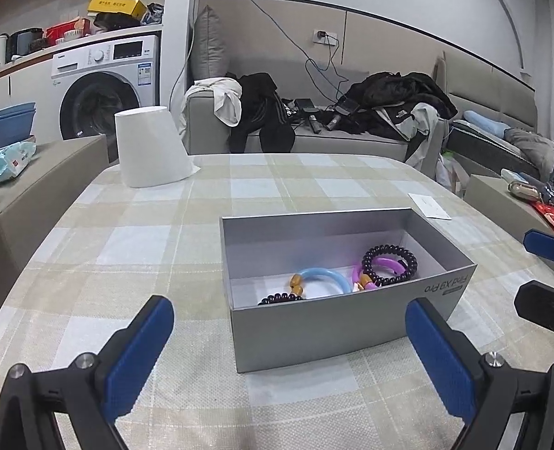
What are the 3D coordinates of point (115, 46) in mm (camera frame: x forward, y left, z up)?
(965, 759, 827)

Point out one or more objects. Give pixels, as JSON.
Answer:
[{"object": "bracelets", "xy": [389, 264]}]

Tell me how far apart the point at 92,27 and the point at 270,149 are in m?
1.33

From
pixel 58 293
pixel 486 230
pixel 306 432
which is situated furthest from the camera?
pixel 486 230

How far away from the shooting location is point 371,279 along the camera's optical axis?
0.23 meters

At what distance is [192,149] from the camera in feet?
3.76

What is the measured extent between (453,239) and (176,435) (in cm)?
37.4

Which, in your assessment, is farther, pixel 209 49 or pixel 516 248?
pixel 209 49

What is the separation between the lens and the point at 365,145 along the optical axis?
1.27m

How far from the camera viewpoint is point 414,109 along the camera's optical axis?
1270 millimetres

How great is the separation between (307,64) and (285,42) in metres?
0.21

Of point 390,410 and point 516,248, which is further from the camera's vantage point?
point 516,248

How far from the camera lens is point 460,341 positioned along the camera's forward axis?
7.0cm

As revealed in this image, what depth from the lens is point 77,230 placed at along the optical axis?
0.951 ft

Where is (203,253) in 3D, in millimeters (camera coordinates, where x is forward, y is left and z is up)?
(278, 74, -29)

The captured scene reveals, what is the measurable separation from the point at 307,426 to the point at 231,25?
193.6 centimetres

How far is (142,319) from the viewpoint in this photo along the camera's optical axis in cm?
8.6

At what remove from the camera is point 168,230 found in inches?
12.13
